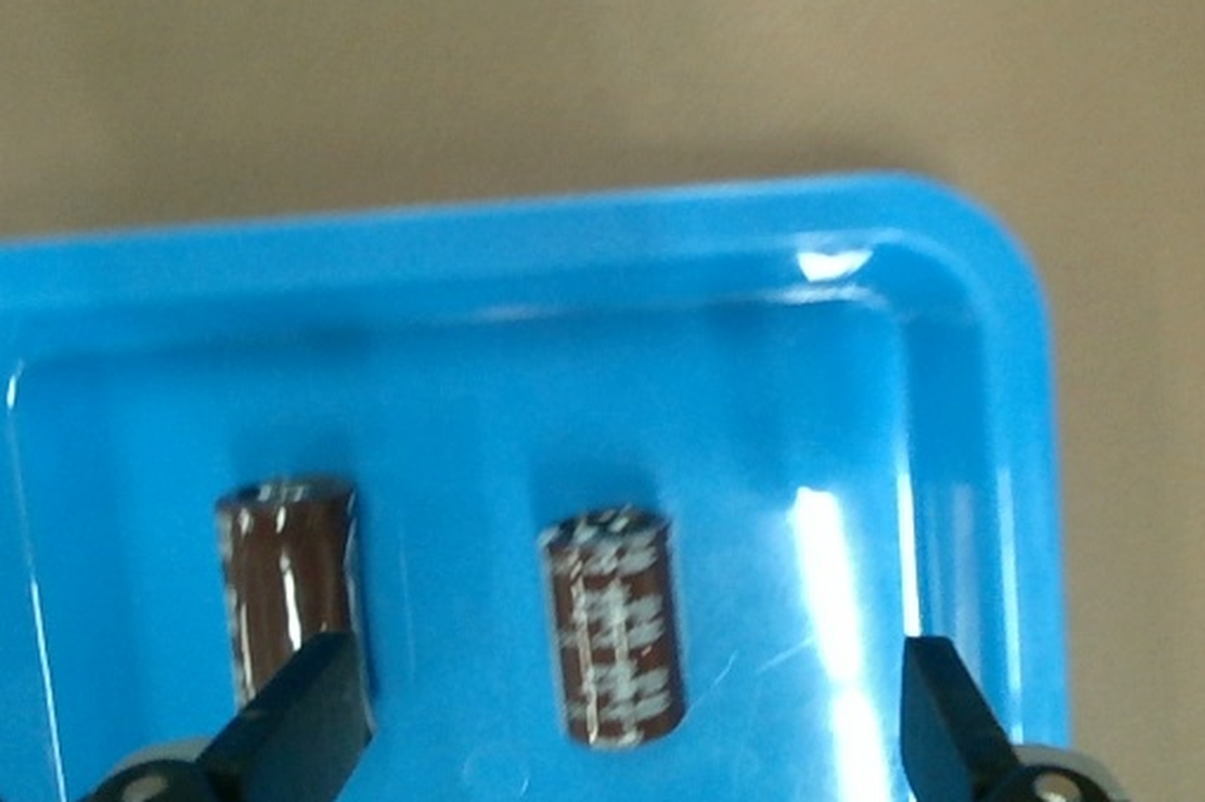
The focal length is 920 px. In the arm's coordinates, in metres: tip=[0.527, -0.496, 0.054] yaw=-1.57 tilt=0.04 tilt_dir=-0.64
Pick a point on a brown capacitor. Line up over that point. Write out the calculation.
Brown capacitor: pixel (614, 628)
Spot straight below the gripper: (638, 615)
Offset right in the picture ≈ -0.005 m
Offset up in the picture ≈ -0.003 m
Picture right, in the arm's axes = (cos(yaw), sin(yaw)) = (cos(-1.57), sin(-1.57)) = (0.001, -1.000)
Picture up, in the arm's axes = (-sin(yaw), cos(yaw)) = (1.000, 0.001)
Move = offset right × picture right + offset up × picture up = -0.005 × (0.001, -1.000) + (-0.003) × (1.000, 0.001) = (-0.003, 0.005) m
Goal = tip + move = (0.527, -0.496) + (-0.003, 0.005) = (0.524, -0.491) m
Length of the move = √((-0.003)² + 0.005²) = 0.006 m
Lined up before the move (within 0.02 m)? 0.006 < 0.02, so yes
